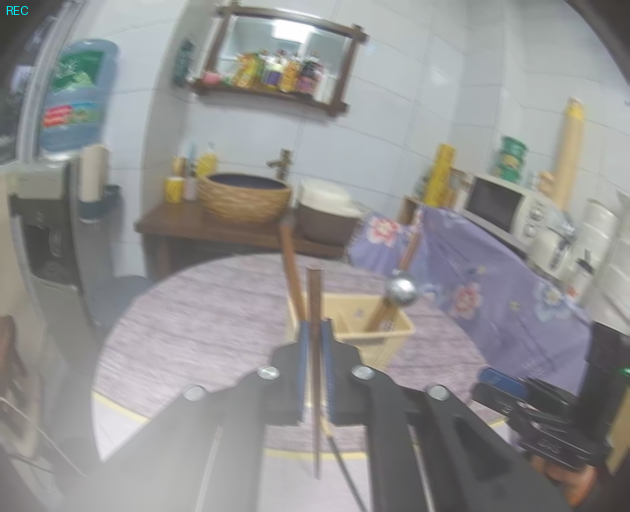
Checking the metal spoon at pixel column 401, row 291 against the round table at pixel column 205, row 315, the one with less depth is the metal spoon.
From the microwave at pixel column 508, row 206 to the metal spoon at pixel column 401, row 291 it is 87.3 cm.
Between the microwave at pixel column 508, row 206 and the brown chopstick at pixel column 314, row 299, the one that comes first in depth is the brown chopstick.
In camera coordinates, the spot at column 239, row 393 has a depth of 6.5 cm.
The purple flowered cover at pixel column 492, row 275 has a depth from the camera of 71.6 cm.
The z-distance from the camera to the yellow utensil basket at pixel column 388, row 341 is 25.5 cm.
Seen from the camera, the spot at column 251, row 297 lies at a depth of 48.8 cm.
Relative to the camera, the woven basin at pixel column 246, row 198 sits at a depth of 76.1 cm.
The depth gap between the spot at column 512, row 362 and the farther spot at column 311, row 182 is 37.1 cm.
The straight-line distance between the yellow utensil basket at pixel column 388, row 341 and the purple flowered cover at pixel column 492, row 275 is 73.4 cm.
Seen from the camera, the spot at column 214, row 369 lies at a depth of 31.2 cm.
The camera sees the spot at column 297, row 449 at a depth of 23.6 cm.
